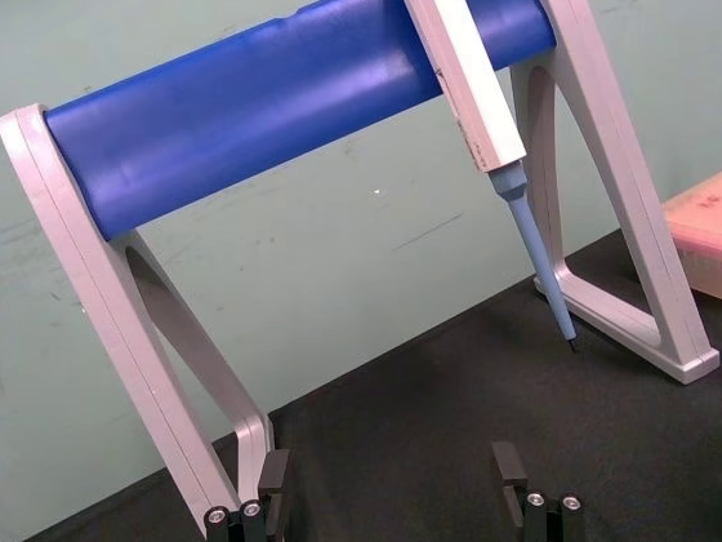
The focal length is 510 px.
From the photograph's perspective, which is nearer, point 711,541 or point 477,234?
point 711,541

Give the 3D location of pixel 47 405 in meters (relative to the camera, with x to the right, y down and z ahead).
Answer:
(-0.406, 0.175, 0.666)

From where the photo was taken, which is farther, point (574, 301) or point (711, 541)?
point (574, 301)

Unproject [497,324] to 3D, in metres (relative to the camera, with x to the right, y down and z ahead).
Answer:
(0.106, 0.042, 0.398)

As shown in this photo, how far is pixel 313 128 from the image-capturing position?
0.268 metres

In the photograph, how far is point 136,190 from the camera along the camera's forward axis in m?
0.267

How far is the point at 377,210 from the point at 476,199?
0.453 ft

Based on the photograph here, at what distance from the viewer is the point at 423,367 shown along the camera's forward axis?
1.284ft

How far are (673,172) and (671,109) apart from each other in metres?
0.096

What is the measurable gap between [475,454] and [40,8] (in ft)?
2.026

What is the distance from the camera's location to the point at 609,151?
265 mm

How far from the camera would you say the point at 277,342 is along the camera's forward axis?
0.702m

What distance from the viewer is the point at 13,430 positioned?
67.0 centimetres

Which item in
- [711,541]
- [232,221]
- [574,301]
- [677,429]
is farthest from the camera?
[232,221]

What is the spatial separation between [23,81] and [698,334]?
2.201 ft

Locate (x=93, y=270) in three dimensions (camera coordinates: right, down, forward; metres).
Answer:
(-0.138, 0.000, 0.266)

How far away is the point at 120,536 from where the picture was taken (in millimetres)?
355

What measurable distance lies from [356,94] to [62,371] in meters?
0.581

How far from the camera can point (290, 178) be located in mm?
644

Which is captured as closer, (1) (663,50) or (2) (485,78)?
(2) (485,78)

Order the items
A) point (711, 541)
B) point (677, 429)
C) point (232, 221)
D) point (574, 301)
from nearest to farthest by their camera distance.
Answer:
point (711, 541)
point (677, 429)
point (574, 301)
point (232, 221)

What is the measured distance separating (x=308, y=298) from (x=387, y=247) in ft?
0.415

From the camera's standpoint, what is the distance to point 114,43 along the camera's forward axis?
571 millimetres
